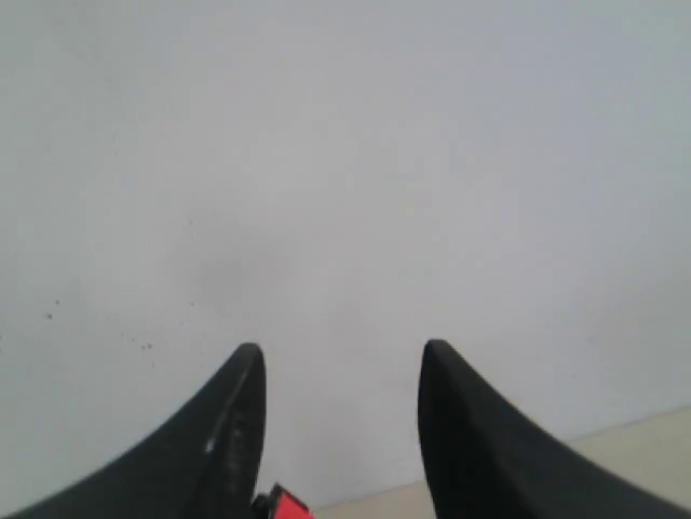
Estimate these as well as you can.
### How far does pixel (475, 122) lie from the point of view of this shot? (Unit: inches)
21.3 in.

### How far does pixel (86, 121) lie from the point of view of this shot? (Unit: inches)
23.4 in.

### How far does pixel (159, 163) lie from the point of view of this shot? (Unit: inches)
23.8 in.

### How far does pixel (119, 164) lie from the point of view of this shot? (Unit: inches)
24.0 in.

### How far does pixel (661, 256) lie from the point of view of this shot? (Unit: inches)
22.4 in.

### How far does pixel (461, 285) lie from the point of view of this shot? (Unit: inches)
24.1 in.

